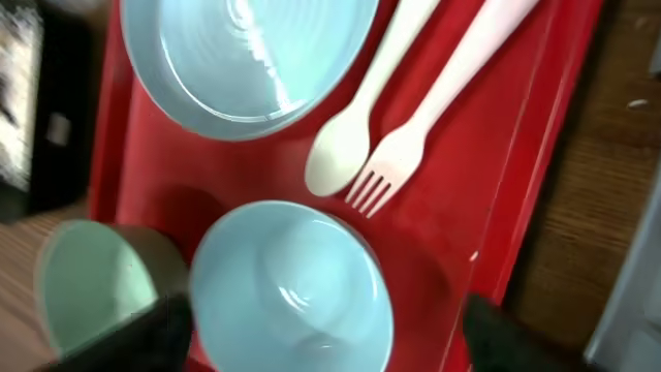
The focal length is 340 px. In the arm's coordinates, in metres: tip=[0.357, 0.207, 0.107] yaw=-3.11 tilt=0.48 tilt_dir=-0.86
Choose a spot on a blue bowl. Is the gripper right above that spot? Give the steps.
Blue bowl: pixel (294, 289)
Where the gripper would land: (387, 232)
Error right in the image ≈ -0.060 m
Error up in the image ≈ -0.042 m
Image right, in the arm's axes = (cos(yaw), sin(yaw)) = (cos(-3.11), sin(-3.11)) = (-1.000, -0.032)
Image up, in the arm's axes = (-sin(yaw), cos(yaw)) = (0.032, -1.000)
Move = error right · image right + error up · image up = -0.060 · (-1.000, -0.032) + (-0.042) · (0.032, -1.000) = (0.059, 0.044) m
Target = tip + move = (0.357, 0.207) + (0.059, 0.044) = (0.416, 0.251) m
Length of the move = √(0.059² + 0.044²) = 0.074 m
Lined up (within 0.02 m)? 0.074 ≥ 0.02, so no
